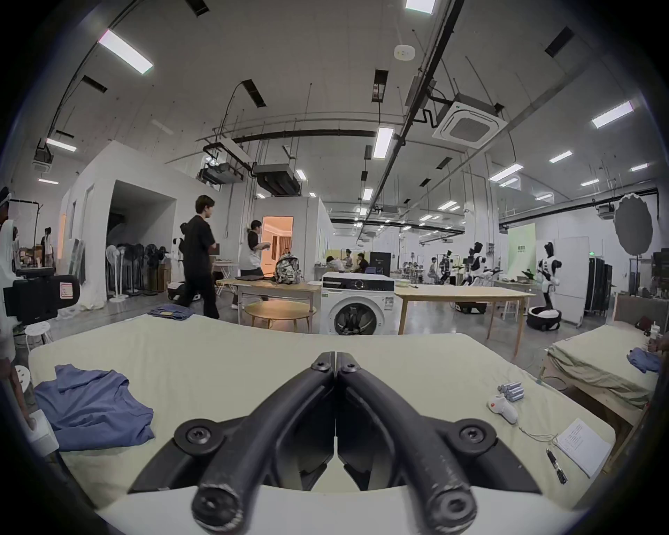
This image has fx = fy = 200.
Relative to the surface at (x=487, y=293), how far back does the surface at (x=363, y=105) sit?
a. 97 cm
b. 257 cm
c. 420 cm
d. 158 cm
b
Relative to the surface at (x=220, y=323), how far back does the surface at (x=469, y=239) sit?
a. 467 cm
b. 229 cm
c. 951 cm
a
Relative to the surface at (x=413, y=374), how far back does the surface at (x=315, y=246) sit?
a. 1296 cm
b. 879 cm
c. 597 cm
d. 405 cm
c
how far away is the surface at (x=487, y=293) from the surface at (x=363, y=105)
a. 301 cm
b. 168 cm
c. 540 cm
c
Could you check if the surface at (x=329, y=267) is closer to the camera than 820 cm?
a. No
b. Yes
b
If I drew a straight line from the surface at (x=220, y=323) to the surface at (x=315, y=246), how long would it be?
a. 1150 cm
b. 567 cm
b
